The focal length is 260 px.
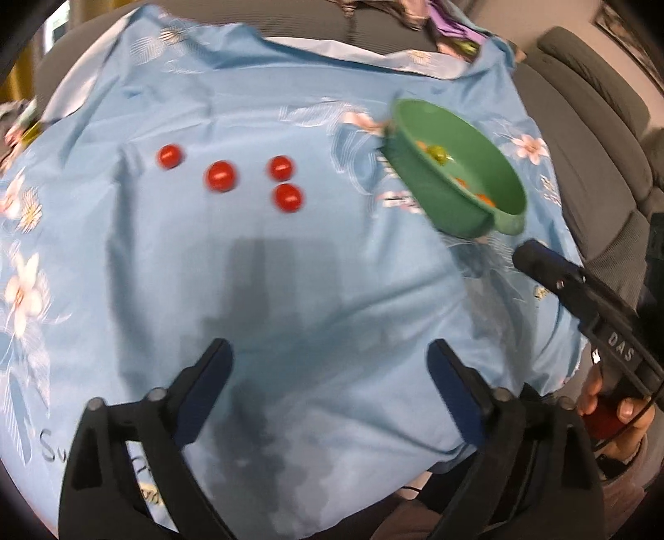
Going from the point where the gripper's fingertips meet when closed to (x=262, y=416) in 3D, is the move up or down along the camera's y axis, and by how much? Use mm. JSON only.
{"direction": "down", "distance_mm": 59}

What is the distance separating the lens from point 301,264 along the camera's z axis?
21.0cm

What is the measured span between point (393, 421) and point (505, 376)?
0.129 m

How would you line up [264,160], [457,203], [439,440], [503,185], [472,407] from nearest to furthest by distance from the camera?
[472,407] → [439,440] → [457,203] → [264,160] → [503,185]

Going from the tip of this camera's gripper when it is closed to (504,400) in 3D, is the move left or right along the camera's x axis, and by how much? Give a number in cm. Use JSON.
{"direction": "right", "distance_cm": 5.6}

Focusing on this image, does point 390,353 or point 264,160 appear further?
point 264,160

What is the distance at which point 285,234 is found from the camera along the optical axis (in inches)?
8.63

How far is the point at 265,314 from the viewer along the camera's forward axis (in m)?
0.183

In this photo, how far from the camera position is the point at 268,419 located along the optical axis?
0.461 ft

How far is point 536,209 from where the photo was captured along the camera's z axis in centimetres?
41.7

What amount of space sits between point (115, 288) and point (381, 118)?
413 millimetres

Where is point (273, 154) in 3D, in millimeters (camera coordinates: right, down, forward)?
(-67, -130, 258)

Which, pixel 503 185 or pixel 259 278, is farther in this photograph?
pixel 503 185

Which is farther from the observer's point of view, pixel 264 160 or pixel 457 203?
pixel 264 160

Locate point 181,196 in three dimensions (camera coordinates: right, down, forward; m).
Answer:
(-0.147, -0.073, 0.208)

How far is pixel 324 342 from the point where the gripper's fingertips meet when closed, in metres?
0.050

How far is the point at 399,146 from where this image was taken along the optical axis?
23.0 cm

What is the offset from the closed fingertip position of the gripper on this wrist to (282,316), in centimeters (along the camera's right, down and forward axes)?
(-3.8, -0.1, 5.5)

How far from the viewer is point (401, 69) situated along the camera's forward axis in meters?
0.461

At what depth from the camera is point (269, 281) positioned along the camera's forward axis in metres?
0.196

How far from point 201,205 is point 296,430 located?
204mm

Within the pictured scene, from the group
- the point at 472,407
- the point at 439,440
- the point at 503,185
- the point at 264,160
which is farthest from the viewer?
the point at 503,185

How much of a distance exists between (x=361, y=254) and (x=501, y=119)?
69.3 cm

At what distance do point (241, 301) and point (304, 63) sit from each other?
20.85 inches

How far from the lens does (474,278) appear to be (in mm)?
252

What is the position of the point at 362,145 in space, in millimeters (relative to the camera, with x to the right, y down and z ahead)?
(33, -143, 261)

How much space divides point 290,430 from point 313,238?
158 mm
